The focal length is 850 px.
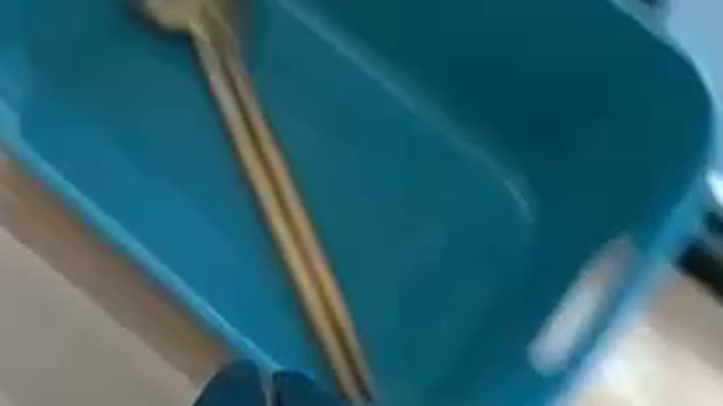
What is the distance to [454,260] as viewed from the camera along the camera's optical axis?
294 mm

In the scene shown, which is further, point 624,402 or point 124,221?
point 624,402

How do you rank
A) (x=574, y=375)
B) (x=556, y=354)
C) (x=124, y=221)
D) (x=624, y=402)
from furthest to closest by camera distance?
(x=624, y=402), (x=124, y=221), (x=556, y=354), (x=574, y=375)

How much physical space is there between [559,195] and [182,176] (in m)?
0.124

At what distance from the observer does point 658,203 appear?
24.8cm

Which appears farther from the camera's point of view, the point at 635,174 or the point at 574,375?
the point at 635,174

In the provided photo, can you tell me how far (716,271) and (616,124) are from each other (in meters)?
0.087

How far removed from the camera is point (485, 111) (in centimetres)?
29.4

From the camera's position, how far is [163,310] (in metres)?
0.265

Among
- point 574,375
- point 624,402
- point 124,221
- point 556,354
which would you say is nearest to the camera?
point 574,375

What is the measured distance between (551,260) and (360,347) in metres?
0.067

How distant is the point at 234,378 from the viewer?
9.7 centimetres

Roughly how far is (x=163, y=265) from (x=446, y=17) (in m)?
0.117

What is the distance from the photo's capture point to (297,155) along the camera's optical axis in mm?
295

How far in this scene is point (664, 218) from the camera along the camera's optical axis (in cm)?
23.9

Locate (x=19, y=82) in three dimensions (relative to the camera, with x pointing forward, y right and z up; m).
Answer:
(0.276, -0.116, 0.041)

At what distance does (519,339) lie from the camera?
265 mm

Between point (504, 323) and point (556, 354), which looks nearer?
point (556, 354)

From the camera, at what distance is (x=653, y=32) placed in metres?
0.251

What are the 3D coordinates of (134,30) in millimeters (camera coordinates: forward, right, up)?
(296, -81, 61)

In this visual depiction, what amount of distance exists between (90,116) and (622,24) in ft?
0.542

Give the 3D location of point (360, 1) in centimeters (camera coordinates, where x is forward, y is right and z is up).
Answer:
(29.4, -0.2, 6.7)
